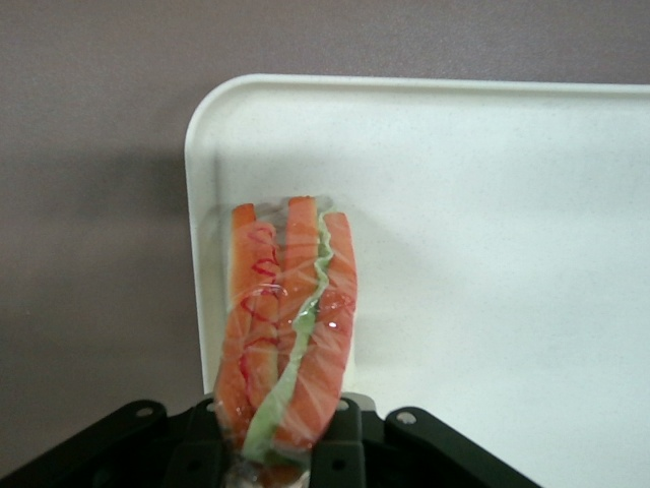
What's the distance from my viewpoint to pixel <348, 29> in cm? 16.8 centimetres.
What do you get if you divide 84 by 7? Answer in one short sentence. Dividing 84 by 7 gives 12.
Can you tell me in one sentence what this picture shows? A black gripper is at a plastic-wrapped item that looks like a toy hot dog or sandwich, over a white tray on a grey-brown surface.
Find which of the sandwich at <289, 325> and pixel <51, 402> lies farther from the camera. Pixel <51, 402>.
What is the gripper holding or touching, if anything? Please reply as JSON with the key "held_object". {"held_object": "plastic-wrapped item resembling a hot dog or sandwich"}
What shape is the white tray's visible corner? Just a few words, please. Smoothly rounded
